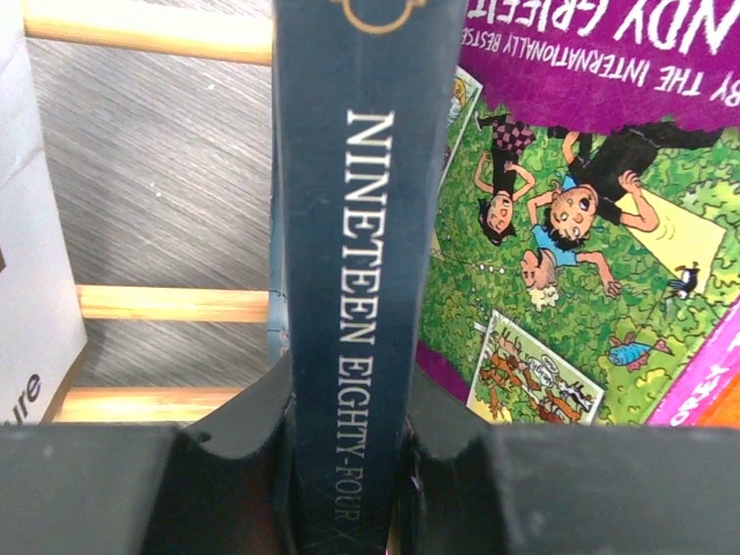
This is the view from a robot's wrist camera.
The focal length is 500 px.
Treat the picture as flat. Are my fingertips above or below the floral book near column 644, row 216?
below
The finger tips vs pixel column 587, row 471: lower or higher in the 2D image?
higher
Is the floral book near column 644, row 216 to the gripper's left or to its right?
right
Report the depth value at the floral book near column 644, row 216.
9.6 centimeters
